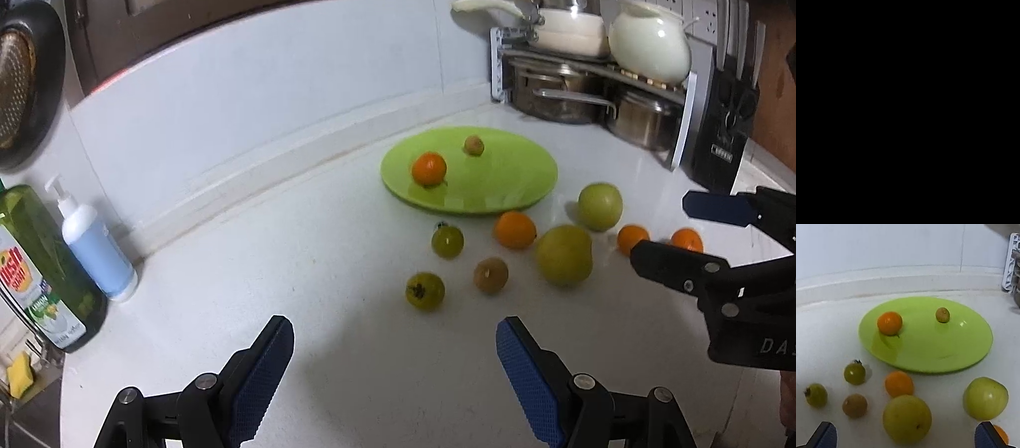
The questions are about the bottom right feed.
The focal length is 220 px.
- Measure the width of the orange seen at 889,322 from the image.
1) 4.1 centimetres
2) 2.2 centimetres
3) 0.6 centimetres
4) 1.2 centimetres
- 1
- Which would the camera see as farther away: the plate seen at 959,357 or the green apple seen at 985,398?
1) the green apple
2) the plate
- 2
- Estimate the real-world distance between the big yellow-green fruit seen at 906,419 and the orange seen at 889,322.
1) 32.0 centimetres
2) 18.2 centimetres
3) 56.2 centimetres
- 2
